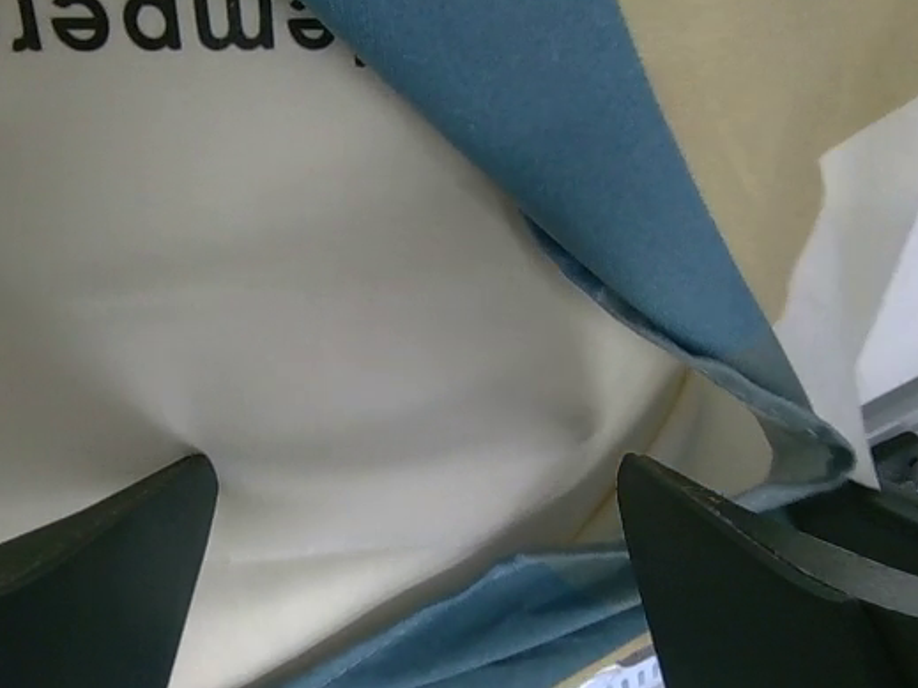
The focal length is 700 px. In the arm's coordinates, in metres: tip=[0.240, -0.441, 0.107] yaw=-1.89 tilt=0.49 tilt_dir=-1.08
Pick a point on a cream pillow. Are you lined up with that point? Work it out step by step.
Cream pillow: at (296, 306)
Going straight down, the gripper lands at: (397, 438)
Offset right in the image ~ -0.020 m
Offset up in the image ~ 0.035 m
Image right, in the arm's axes = (cos(yaw), sin(yaw)) = (cos(-1.89), sin(-1.89)) = (-0.314, -0.949)
Image up, in the arm's axes = (-sin(yaw), cos(yaw)) = (0.949, -0.314)
Move = offset right * image right + offset up * image up = -0.020 * (-0.314, -0.949) + 0.035 * (0.949, -0.314) = (0.039, 0.008) m
Target = tip + move = (0.240, -0.441) + (0.039, 0.008) = (0.279, -0.433) m
Distance to move = sqrt(0.039**2 + 0.008**2) = 0.040 m
Lined up (within 0.02 m)? 0.040 >= 0.02, so no
